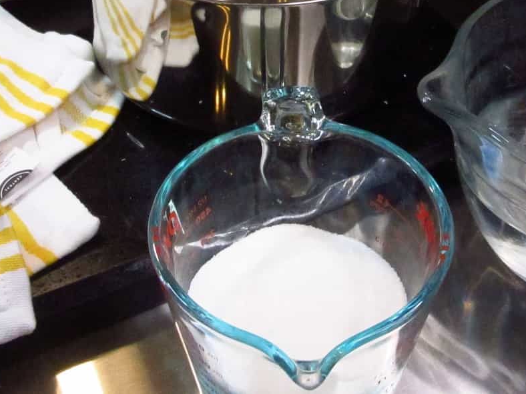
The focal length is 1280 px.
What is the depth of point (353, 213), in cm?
59.8
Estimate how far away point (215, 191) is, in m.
0.589
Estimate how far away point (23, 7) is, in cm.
76.7
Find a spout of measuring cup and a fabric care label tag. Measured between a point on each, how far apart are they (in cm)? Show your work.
Spout of measuring cup: pixel (444, 95), depth: about 57.1 cm
Fabric care label tag: pixel (6, 171), depth: about 62.1 cm
Difference in the image plane: about 21.0 cm
Depth difference = 62.1 - 57.1 = 5.0 cm
Straight-line distance = sqrt(difference in the image plane^2 + depth difference^2) = sqrt(21.0^2 + 5.0^2) = 21.6 cm
